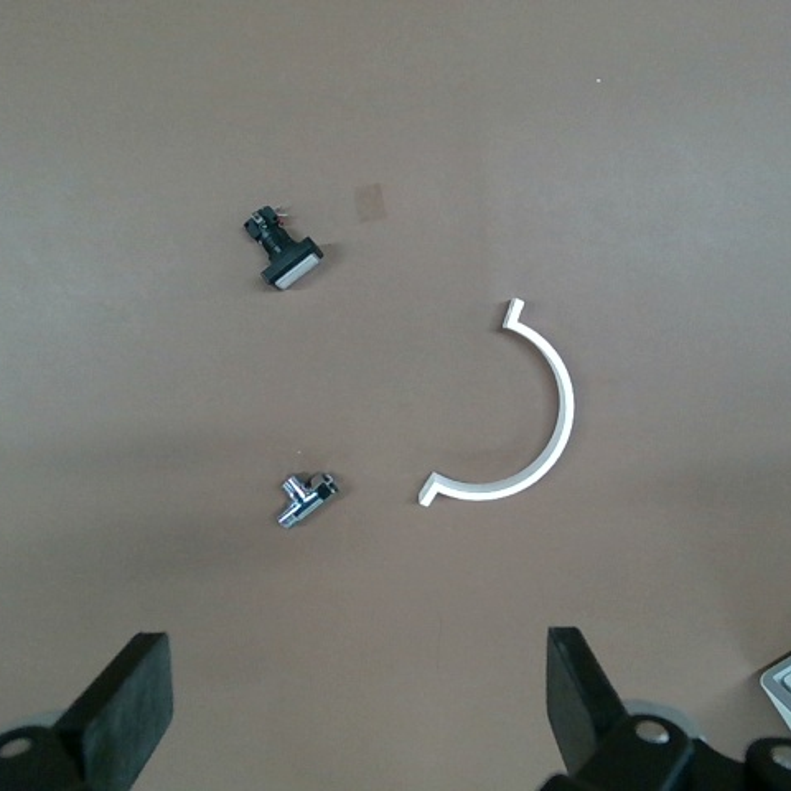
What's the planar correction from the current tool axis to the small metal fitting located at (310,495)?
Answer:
left: 7.0 centimeters; down: 5.2 centimeters
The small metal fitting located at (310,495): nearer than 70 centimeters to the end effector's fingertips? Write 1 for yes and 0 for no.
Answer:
1
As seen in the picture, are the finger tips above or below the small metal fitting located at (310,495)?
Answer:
below
